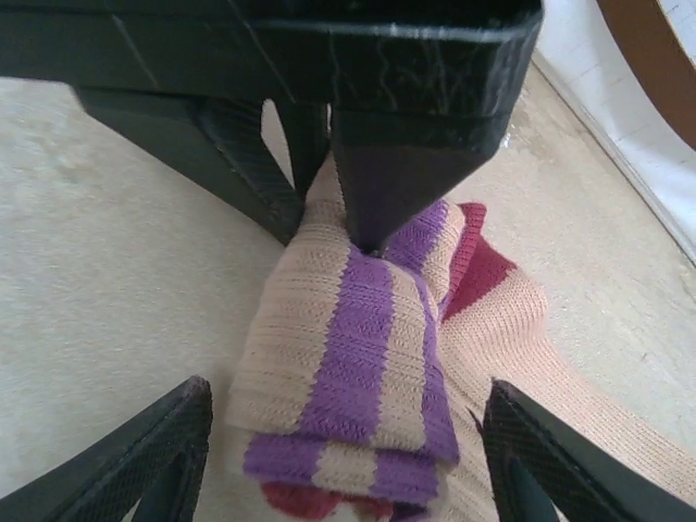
I need the depth offset of the point at column 678, row 425 relative to the point at column 213, row 282, please. -> approximately 2.9 inches
I need the depth offset of the point at column 591, row 104 relative to the point at column 356, row 458, please. -> approximately 5.6 inches
I need the depth offset of the point at column 135, row 284 relative to the point at column 101, row 470, please. -> approximately 1.9 inches
Give me the direct distance from the point at column 101, row 470 to the point at column 678, row 425. -> approximately 9.1 inches
